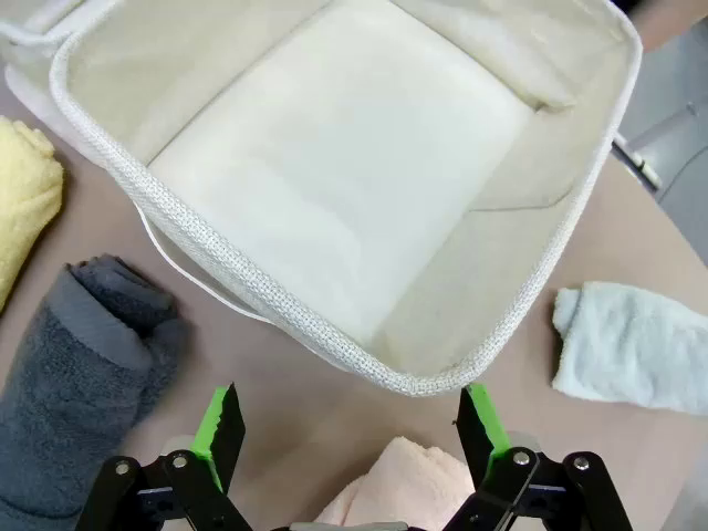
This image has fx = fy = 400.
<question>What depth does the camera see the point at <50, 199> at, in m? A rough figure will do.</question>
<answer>0.21m</answer>
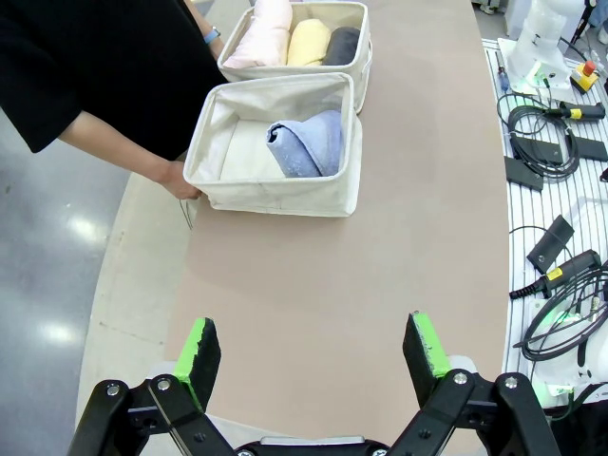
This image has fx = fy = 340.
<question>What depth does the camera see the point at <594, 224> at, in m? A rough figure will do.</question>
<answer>0.65m</answer>
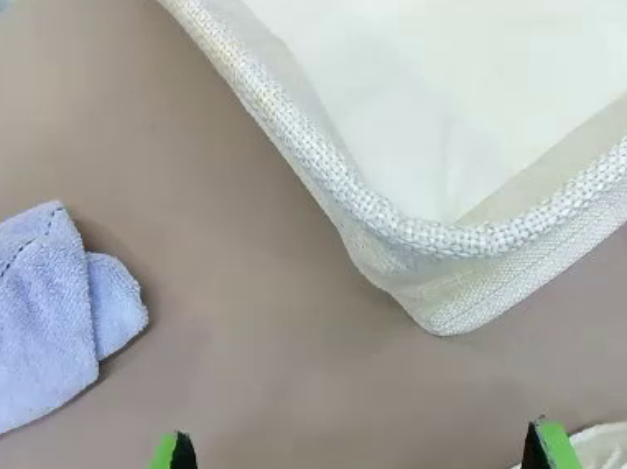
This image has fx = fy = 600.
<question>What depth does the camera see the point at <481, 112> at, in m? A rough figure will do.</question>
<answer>0.25m</answer>
